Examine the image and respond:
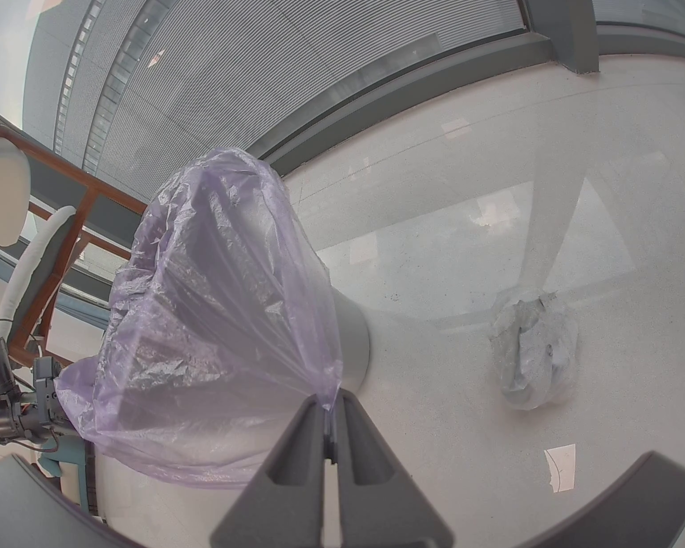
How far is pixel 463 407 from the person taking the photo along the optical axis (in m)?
0.183

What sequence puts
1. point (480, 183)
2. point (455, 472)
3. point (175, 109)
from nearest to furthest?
point (455, 472)
point (480, 183)
point (175, 109)

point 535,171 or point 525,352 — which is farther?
point 535,171

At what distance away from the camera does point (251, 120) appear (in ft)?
1.704

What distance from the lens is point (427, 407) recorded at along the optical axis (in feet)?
0.659

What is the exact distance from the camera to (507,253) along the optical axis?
0.707 feet

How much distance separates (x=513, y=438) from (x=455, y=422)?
0.056 meters

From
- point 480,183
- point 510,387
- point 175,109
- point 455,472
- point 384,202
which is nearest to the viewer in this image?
point 510,387

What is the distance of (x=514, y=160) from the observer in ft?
0.809

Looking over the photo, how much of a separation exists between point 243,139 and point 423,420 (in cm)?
73.4

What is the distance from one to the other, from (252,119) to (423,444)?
734 mm

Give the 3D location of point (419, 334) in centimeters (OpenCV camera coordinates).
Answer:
(8.2, 6.5, 23.7)

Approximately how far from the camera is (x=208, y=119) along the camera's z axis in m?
0.502

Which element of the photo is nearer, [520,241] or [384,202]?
[520,241]

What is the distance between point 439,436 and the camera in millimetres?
182

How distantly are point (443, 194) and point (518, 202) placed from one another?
0.322 ft

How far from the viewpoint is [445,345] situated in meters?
0.217

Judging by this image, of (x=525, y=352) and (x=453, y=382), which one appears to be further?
(x=453, y=382)

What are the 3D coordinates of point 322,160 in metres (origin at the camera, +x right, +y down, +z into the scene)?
(-0.044, -0.263, 0.506)

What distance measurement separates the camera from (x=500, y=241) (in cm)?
22.5

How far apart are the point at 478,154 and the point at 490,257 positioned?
169 millimetres

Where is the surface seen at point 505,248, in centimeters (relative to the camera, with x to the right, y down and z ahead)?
(17.6, -2.8, 21.9)

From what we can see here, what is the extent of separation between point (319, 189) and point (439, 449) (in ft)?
1.528
